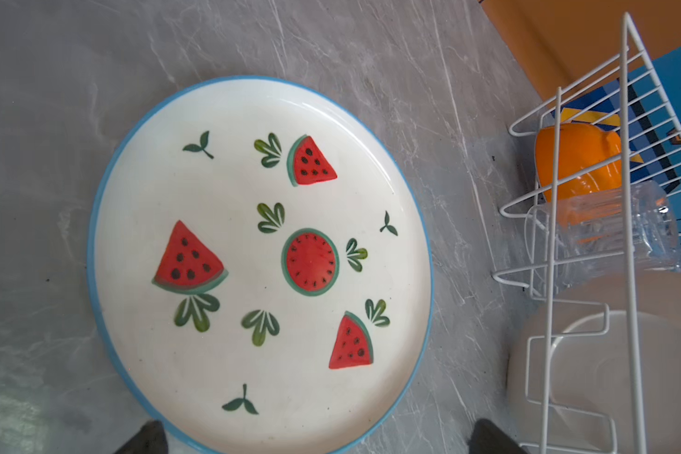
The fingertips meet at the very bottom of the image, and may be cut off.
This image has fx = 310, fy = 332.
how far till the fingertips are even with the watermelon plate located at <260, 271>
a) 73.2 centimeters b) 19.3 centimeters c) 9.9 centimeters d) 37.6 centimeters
c
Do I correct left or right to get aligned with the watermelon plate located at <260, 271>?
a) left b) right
a
